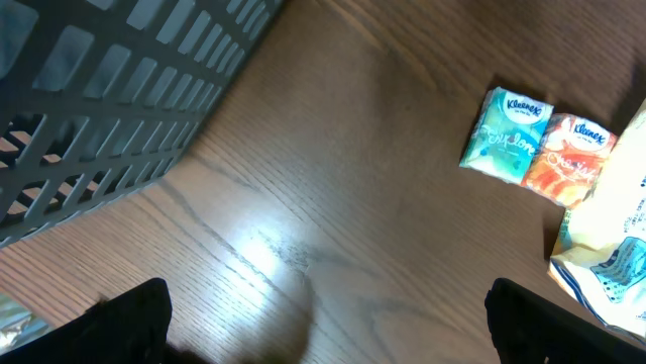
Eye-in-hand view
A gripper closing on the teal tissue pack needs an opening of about 0.05 metres.
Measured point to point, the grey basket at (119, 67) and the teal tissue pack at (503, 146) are 0.29 metres apart.
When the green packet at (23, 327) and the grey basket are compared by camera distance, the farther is the green packet.
